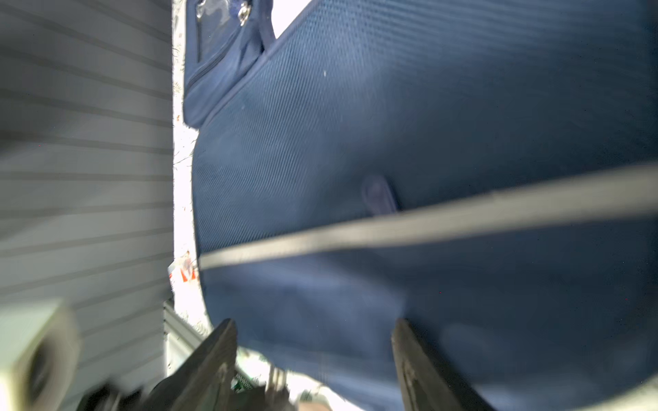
The planar move that aligns the end effector with the navy fabric at pixel (427,124) is 0.04 m right and 0.07 m up.
The axial distance from the jaws to the navy fabric at pixel (427,124) is 0.03 m.
